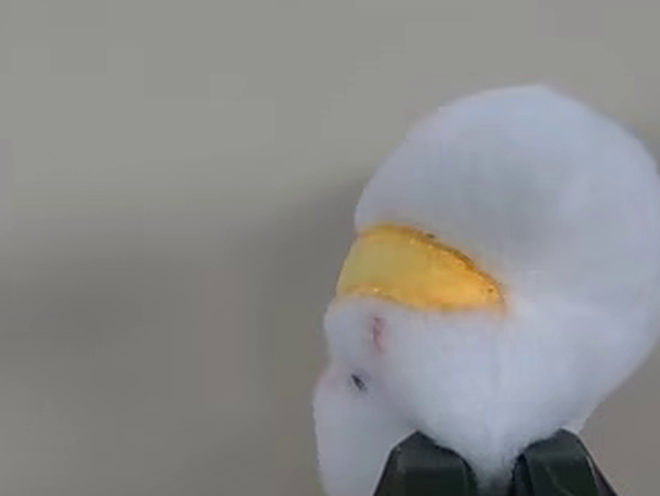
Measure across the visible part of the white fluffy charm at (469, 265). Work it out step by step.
Real size ~ 3.8 cm
Edges: (418, 124), (533, 440)
Apparent size = sqrt((533 - 418)**2 + (440 - 124)**2) = 336 px
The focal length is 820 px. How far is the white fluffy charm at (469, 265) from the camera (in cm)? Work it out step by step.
Depth = focal length * real size / apparent size = 820 * 3.8 / 336 = 9.3 cm
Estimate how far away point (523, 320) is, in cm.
8.6
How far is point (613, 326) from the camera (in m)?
0.089
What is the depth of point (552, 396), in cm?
8.5
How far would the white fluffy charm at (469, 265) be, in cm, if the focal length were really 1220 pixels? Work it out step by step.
Depth = focal length * real size / apparent size = 1220 * 3.8 / 336 = 13.8 cm
